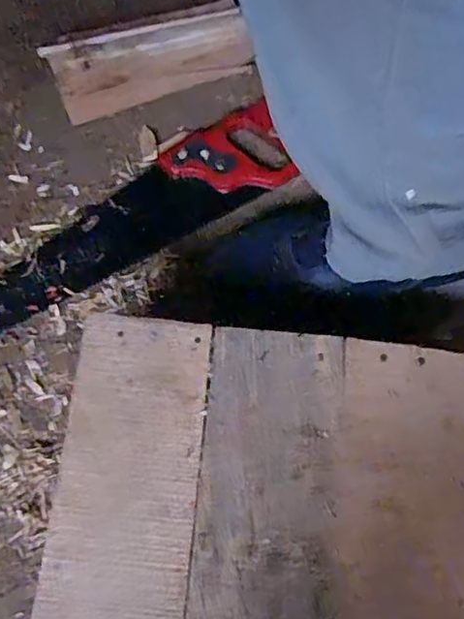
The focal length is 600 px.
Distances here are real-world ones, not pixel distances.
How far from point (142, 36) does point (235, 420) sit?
39.3cm

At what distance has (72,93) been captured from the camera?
0.58m

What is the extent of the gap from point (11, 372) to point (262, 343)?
0.779 feet

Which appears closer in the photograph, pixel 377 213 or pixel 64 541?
pixel 64 541

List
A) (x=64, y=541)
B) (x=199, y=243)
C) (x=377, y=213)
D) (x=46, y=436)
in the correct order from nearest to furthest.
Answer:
(x=64, y=541), (x=377, y=213), (x=46, y=436), (x=199, y=243)

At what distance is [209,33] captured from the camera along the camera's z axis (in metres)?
0.58

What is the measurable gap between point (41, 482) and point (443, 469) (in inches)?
12.01

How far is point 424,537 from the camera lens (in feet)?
1.27

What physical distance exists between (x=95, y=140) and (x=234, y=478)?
1.247 ft

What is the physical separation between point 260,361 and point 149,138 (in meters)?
0.29

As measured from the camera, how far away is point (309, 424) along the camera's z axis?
0.41m

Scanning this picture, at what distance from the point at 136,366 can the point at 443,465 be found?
20.9cm

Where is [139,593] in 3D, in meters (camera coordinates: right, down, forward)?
(-0.057, 0.171, 0.366)

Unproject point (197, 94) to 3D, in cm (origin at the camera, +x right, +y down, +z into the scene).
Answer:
(-3.7, -22.5, 61.9)

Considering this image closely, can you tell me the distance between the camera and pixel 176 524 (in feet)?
1.25

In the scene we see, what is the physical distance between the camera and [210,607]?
0.37 m

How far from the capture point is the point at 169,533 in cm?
37.7

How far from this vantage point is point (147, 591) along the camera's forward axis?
0.37m

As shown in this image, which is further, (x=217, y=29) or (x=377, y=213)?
(x=217, y=29)

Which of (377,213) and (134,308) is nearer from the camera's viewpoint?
(377,213)

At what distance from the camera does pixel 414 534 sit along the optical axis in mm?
388

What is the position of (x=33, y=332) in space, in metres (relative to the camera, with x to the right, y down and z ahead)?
(-0.179, 0.020, 0.531)

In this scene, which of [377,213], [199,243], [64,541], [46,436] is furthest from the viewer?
[199,243]
